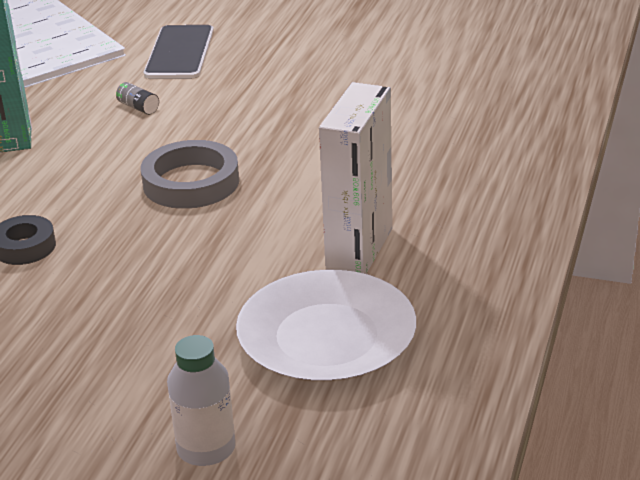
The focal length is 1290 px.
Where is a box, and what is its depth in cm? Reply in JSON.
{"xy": [356, 177], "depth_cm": 118.1}
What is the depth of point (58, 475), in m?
1.037
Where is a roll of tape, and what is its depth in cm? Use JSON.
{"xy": [33, 241], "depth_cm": 128.8}
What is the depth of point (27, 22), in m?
1.753
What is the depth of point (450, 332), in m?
1.170
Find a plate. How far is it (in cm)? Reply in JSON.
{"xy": [326, 324], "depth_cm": 118.1}
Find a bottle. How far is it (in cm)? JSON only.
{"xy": [200, 403], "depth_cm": 100.3}
